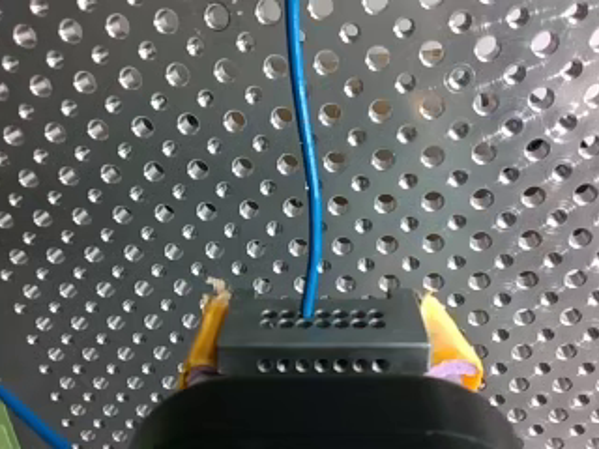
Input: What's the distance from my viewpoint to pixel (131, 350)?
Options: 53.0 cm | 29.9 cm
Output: 29.9 cm
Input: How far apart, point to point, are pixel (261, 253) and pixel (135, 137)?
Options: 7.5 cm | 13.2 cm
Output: 7.5 cm
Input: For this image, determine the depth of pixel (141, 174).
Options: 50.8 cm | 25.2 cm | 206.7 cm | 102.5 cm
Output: 25.2 cm
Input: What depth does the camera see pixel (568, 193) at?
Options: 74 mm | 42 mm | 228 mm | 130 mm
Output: 228 mm
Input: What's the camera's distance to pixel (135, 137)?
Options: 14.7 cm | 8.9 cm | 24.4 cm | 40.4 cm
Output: 24.4 cm
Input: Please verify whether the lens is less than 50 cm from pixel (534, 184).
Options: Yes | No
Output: Yes
